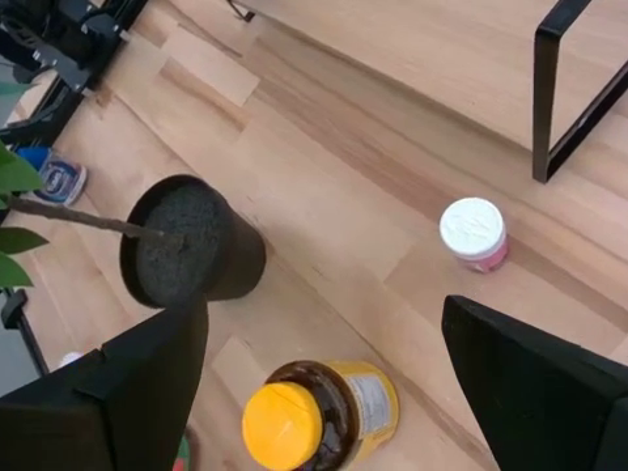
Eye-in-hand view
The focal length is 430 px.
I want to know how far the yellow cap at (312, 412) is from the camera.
around 9.4 inches
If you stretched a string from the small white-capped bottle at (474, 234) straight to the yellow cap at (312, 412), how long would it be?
around 5.8 inches
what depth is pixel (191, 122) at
around 21.0 inches
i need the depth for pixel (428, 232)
around 14.5 inches
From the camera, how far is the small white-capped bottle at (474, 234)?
around 10.8 inches
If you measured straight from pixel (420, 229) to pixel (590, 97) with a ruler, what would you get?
around 5.9 inches
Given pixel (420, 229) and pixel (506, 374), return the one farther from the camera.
pixel (420, 229)
